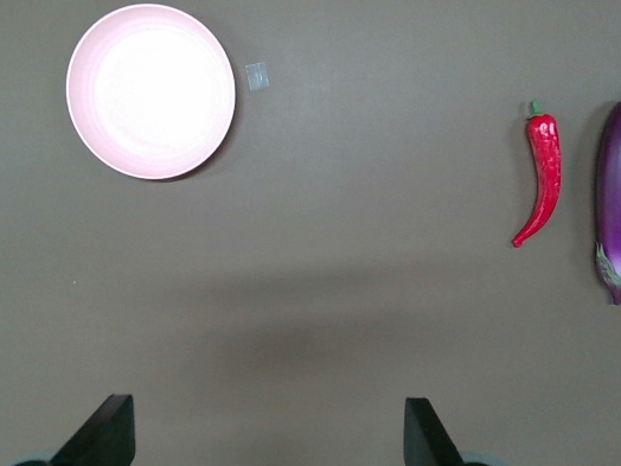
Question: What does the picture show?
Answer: A pale pink plate, a red chili pepper and a partly visible purple eggplant lie on a gray surface, with two dark gripper fingers at the bottom edge.

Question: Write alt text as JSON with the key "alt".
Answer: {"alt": "Overhead view of a pink plate, a red chili pepper and part of an eggplant on a gray surface, above two black gripper fingers"}

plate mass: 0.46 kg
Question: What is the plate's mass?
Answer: The plate's mass is 0.46 kg.

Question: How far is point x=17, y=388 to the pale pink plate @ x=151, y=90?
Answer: 430 millimeters

